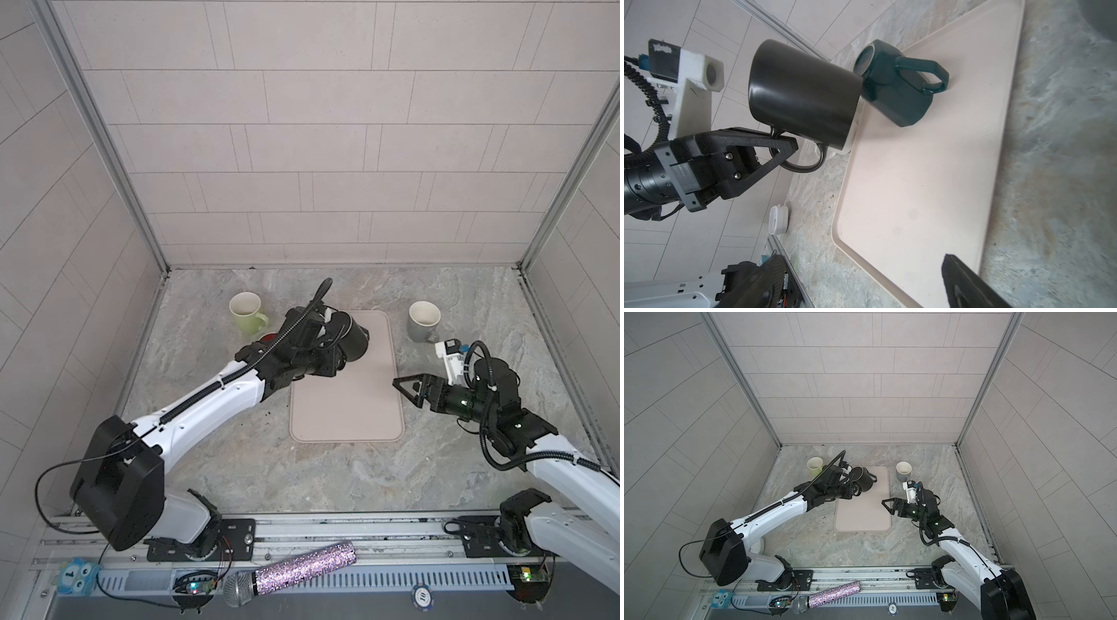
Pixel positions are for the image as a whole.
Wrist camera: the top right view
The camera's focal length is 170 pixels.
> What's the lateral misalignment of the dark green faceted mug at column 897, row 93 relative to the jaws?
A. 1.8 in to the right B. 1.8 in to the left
A
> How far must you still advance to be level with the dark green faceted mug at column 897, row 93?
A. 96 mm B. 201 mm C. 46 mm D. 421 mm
B
